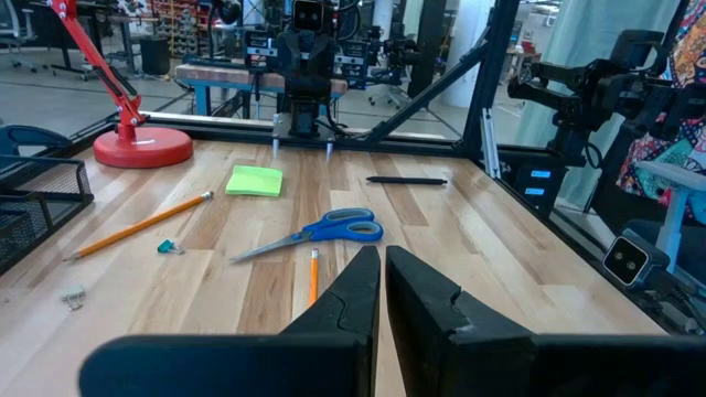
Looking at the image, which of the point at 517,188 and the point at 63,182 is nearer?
the point at 63,182

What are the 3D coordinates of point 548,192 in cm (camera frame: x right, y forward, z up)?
(44.8, 82.4, 2.2)

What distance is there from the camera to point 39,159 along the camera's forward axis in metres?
0.483

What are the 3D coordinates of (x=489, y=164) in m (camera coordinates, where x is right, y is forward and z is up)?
(0.263, 0.702, 0.073)

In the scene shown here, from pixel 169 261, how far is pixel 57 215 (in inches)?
6.57

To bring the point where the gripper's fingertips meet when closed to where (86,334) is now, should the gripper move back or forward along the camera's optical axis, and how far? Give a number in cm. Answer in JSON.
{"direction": "forward", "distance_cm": 16.1}

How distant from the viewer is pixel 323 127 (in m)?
0.775

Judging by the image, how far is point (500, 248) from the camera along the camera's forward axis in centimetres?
45.4

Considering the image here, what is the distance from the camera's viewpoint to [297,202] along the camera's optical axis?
51.0cm

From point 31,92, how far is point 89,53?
4.567 metres

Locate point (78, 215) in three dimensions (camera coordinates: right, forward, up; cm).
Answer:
(-32.7, 41.8, -1.6)

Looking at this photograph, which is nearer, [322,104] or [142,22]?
[322,104]

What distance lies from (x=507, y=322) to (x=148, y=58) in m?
6.520

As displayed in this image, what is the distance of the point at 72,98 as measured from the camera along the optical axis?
375.0 cm

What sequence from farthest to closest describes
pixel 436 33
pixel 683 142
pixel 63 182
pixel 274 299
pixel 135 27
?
pixel 135 27, pixel 436 33, pixel 683 142, pixel 63 182, pixel 274 299

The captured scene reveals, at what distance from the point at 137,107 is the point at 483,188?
60.1cm

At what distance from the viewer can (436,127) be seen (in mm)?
4308

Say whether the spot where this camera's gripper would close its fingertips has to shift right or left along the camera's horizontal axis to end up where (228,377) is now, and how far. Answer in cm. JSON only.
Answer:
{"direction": "left", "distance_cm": 2.3}

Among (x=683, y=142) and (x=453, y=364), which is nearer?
(x=453, y=364)

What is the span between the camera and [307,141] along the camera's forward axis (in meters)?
0.722

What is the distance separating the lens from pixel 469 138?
763mm

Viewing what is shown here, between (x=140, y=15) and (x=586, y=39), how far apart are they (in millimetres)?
5326

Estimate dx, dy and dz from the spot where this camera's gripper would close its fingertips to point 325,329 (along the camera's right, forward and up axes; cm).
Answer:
(-1.5, -5.1, -0.2)

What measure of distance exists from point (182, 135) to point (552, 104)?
0.746 meters

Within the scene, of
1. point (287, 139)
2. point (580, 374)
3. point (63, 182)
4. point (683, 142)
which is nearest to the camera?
point (580, 374)

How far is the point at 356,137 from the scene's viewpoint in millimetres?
758

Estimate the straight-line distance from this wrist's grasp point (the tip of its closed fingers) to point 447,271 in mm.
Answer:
307
